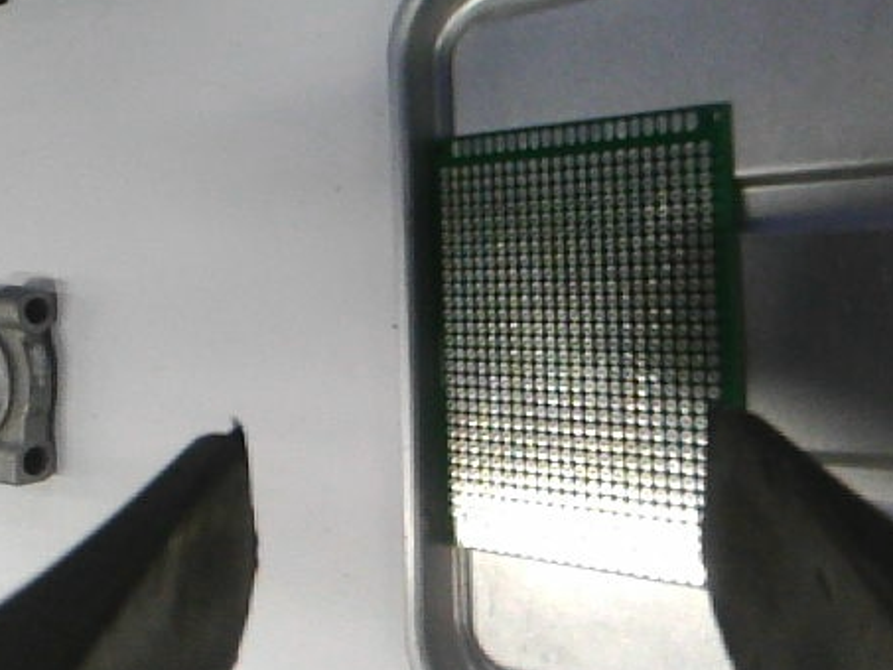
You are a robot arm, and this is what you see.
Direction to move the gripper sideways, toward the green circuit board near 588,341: right.
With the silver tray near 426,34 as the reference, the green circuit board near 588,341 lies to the right in the picture.
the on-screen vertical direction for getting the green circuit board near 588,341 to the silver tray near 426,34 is up
